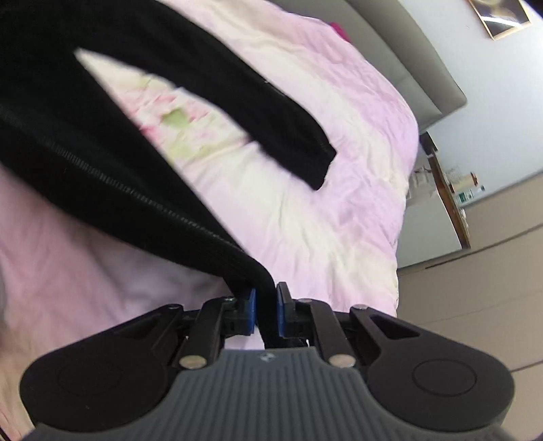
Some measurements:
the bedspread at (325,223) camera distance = 18.0 inches
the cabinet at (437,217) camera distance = 50.0 inches
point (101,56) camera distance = 10.0 inches
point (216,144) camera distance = 13.4 inches
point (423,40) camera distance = 33.9 inches
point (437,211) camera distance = 48.7 inches
